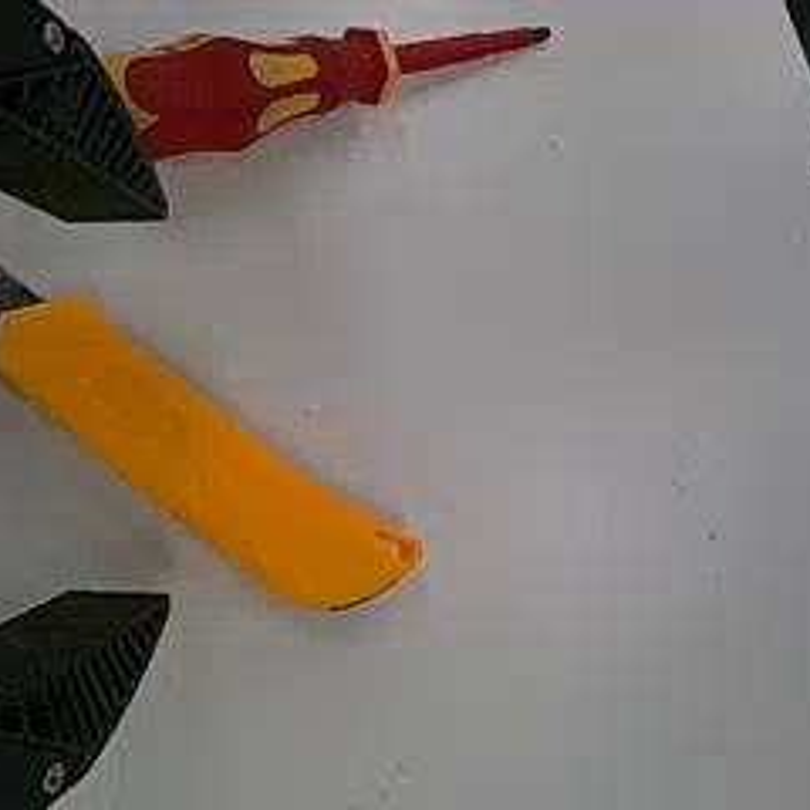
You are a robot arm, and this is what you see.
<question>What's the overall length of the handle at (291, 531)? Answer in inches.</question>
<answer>It's 4.8 in long.</answer>
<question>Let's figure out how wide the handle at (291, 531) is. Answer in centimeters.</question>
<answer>I'd put it at 2.9 cm.</answer>
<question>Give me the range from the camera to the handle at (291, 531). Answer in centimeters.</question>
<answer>It's roughly 19.7 cm from the lens.</answer>
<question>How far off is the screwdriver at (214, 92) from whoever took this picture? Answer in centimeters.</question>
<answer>Depth: 19.8 cm.</answer>
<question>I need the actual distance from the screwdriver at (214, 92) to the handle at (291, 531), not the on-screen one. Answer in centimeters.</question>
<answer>It's about 12.1 cm.</answer>
